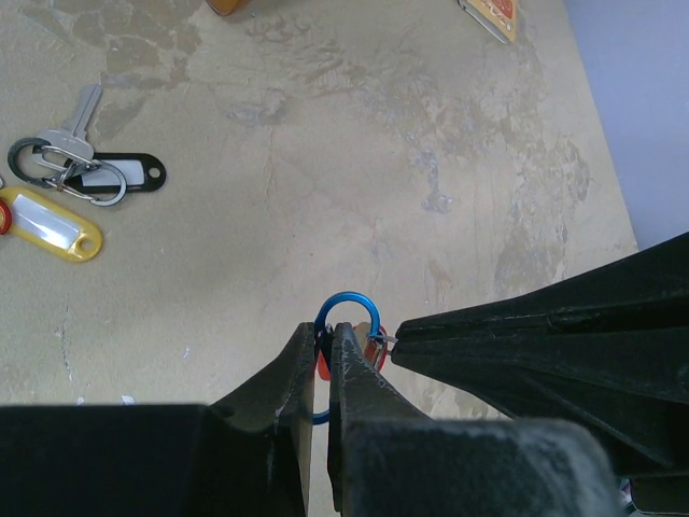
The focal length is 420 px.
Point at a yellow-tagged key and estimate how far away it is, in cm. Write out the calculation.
Position in the image: (41, 221)
Endpoints: (37, 245), (57, 205)
Span in pixels = sqrt((57 - 37)^2 + (245 - 205)^2) = 45 px
Physical span: about 2.1 cm
Distance = focal length * physical span / span in pixels = 420 * 2.1 / 45 = 19.6 cm
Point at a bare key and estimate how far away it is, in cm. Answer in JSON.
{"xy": [68, 137], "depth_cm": 21.1}
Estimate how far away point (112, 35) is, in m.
0.23
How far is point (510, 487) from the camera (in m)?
0.03
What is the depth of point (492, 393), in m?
0.13
